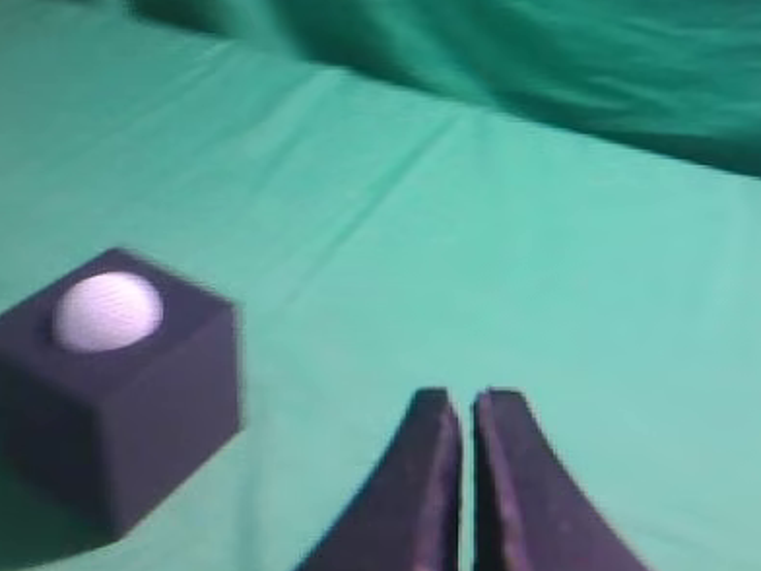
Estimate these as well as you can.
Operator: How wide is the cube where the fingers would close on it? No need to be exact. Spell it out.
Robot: twelve centimetres
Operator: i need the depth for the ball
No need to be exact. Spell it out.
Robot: forty-one centimetres
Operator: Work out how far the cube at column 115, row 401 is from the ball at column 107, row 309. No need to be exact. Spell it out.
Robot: four centimetres
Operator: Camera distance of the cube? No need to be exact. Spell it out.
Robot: thirty-nine centimetres
